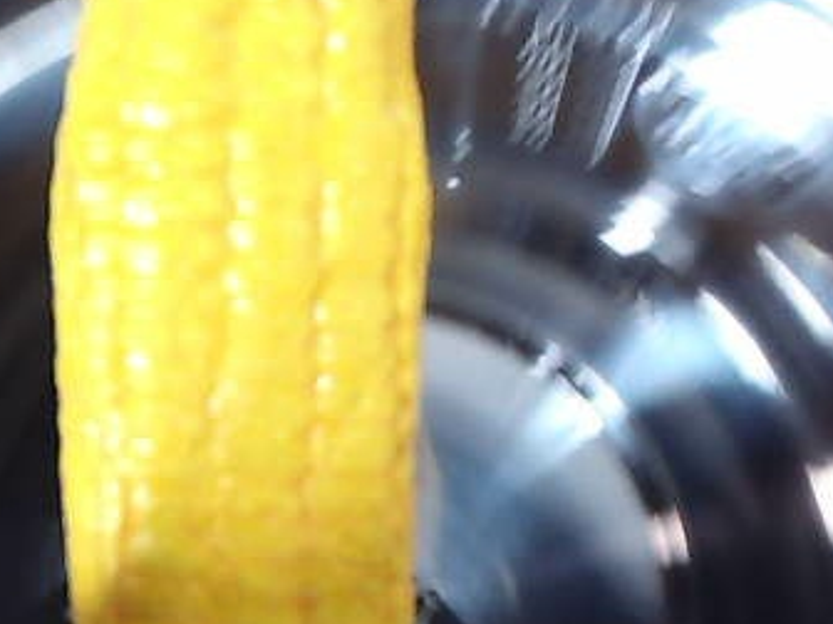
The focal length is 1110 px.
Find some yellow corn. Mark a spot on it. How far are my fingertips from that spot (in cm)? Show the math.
Where the fingertips would meet: at (257, 610), depth ≈ 13.4 cm
Yellow corn: at (241, 194), depth ≈ 10.6 cm
Forward = object depth - fingertip depth = 10.6 - 13.4 = -2.8 cm
Right of the fingertips ≈ -0.1 cm
Down from the fingertips ≈ -4.5 cm
Distance = √(forward² + right² + down²) = √((-2.8)² + (-0.1)² + (-4.5)²) = 5.3 cm
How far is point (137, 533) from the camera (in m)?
0.109
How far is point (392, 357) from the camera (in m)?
0.111
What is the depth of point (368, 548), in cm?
11.1
